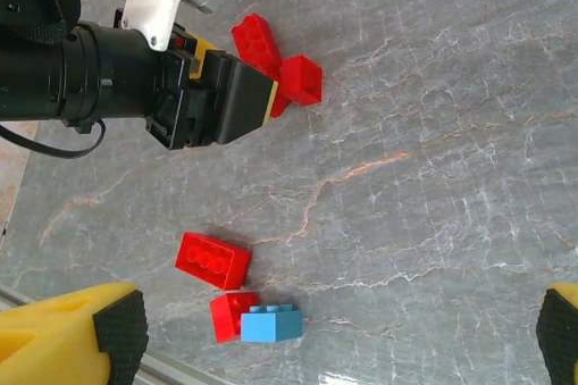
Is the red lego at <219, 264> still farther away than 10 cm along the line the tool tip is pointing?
Yes
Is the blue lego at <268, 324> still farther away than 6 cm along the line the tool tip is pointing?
Yes
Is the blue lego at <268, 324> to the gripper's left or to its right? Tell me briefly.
The answer is left.
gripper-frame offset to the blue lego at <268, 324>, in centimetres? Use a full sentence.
Move the gripper 5.0 cm to the left, 18.2 cm down and 15.3 cm forward.
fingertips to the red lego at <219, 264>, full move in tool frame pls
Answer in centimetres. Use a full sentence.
Move the gripper 9.9 cm to the left, 18.0 cm down and 21.1 cm forward.
